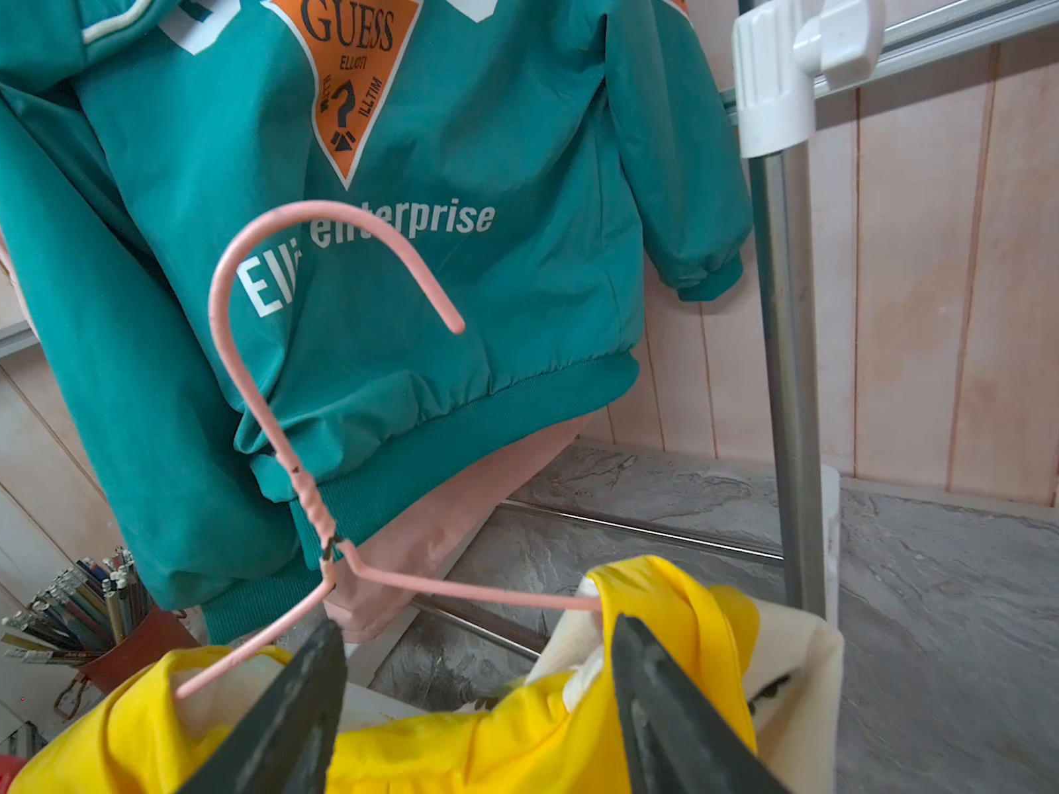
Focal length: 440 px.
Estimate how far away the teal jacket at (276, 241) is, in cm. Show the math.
True size ≈ 45.9 cm
Opposite edges: (38, 332), (710, 77)
Size in pixels = √((710 − 38)² + (332 − 77)²) = 719 px
Depth = focal length × true size ÷ size in pixels = 440 × 45.9 ÷ 719 = 28.1 cm
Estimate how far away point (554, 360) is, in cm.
35.4
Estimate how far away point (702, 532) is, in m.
0.474
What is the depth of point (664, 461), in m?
0.590
